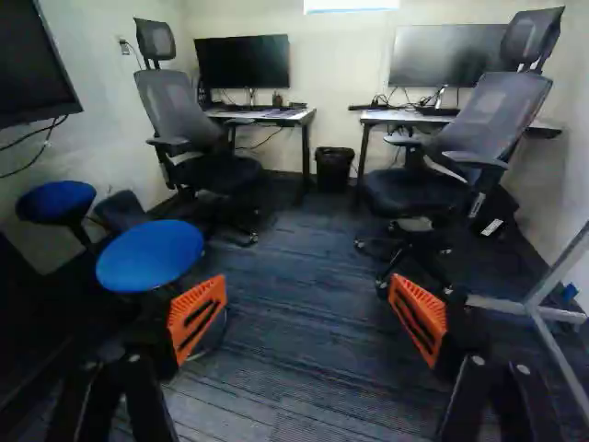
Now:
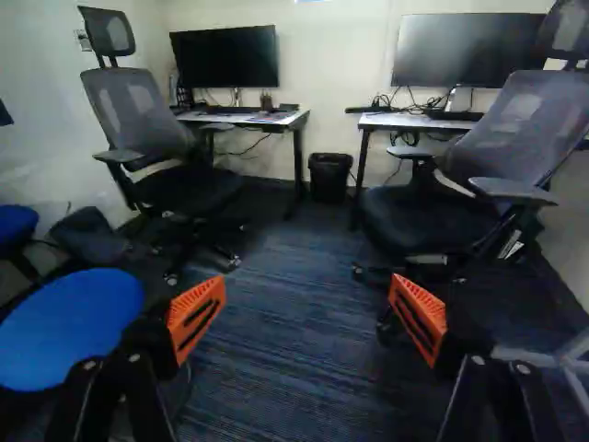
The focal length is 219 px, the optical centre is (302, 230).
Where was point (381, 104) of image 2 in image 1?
[380, 102]
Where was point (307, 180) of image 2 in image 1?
[314, 173]
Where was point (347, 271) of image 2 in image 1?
[349, 245]
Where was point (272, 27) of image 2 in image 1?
[285, 35]
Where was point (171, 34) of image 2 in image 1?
[196, 41]
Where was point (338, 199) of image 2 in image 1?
[341, 188]
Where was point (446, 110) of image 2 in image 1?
[436, 107]
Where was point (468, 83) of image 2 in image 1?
[453, 84]
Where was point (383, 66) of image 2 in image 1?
[381, 70]
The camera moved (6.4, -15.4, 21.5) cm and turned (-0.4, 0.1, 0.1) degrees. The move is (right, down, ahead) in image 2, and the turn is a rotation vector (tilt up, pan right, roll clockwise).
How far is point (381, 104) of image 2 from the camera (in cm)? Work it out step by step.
Same point in image 1: (380, 102)
Lens distortion: small
With the camera's turn undone = (380, 102) rotated by (0.4, -0.1, -0.1) degrees = (380, 100)
Parallax in y = 100 - 104 = -4 px, too small to triangulate
Depth ≈ 164.2 cm
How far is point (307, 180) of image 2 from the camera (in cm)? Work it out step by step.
Same point in image 1: (314, 173)
Lens distortion: small
With the camera's turn undone = (314, 173) rotated by (0.4, -0.1, -0.1) degrees = (314, 171)
Parallax in y = 171 - 180 = -9 px, too small to triangulate
Depth ≈ 218.9 cm
